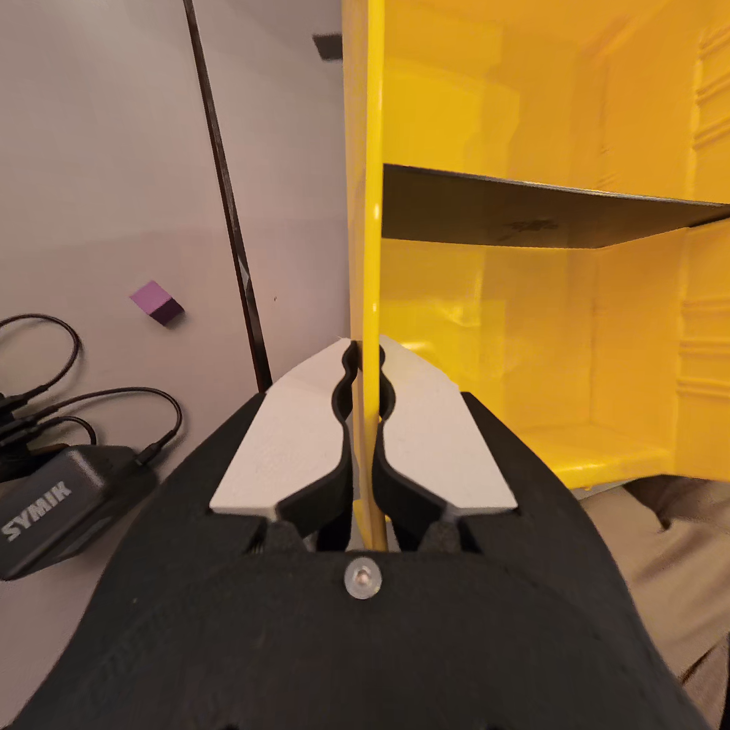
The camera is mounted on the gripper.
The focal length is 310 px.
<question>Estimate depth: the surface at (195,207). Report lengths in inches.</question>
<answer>I'd say 12.8 in.</answer>
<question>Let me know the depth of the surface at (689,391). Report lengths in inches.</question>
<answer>Depth: 6.9 in.</answer>
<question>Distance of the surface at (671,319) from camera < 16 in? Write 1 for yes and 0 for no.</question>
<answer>1</answer>
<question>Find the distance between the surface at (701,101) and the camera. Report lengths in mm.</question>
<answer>The depth is 160 mm.</answer>
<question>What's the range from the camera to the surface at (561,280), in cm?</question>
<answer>Looks like 20.5 cm.</answer>
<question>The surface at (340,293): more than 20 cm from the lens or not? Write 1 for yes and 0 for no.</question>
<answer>1</answer>
